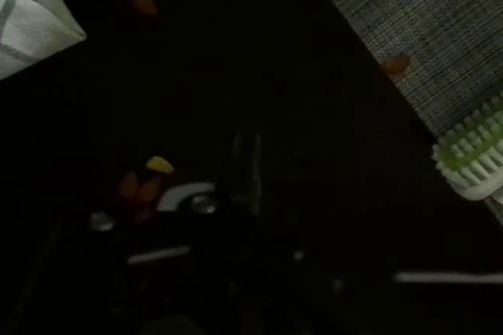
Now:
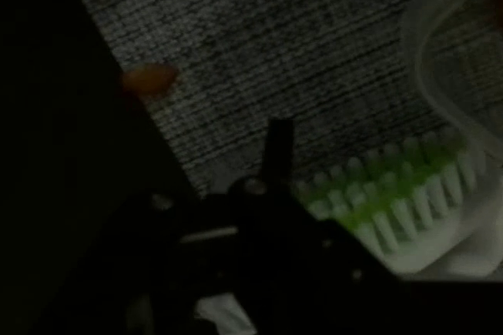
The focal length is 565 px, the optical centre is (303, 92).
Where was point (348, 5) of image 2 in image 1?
[494, 1]
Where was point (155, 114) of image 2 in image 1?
[398, 83]
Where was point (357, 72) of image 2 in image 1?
out of view
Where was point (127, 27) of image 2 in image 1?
[379, 40]
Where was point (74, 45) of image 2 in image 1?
[352, 56]
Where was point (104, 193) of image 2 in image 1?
[373, 134]
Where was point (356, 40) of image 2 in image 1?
[501, 18]
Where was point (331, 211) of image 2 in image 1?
out of view
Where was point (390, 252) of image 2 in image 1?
out of view
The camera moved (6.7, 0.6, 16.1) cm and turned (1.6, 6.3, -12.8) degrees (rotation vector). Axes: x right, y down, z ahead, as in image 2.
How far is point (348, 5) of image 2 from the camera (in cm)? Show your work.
Match in image 1: (494, 1)
Lens distortion: small
Corrected for the turn = (494, 1) rotated by (-1.6, -6.3, 12.8) degrees = (440, 56)
Parallax in x = 440 - 348 = 92 px
Pixels from centre = 440 - 303 = 137 px
Depth = (focal length × move right - pixels from centre × move ahead) / parallax = (565 × 6.7 - 137 × 16.1) / 92 = (3785.5 - 2205.7) / 92 = 1579.8 / 92 = 17.2 cm
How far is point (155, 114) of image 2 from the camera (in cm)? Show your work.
Match in image 1: (398, 83)
Lens distortion: small
Corrected for the turn = (398, 83) rotated by (-1.6, -6.3, 12.8) degrees = (333, 113)
Parallax in x = 333 - 155 = 178 px
Pixels from centre = 333 - 303 = 30 px
Depth = (focal length × move right - pixels from centre × move ahead) / parallax = (565 × 6.7 - 30 × 16.1) / 178 = (3785.5 - 483) / 178 = 3302.5 / 178 = 18.6 cm
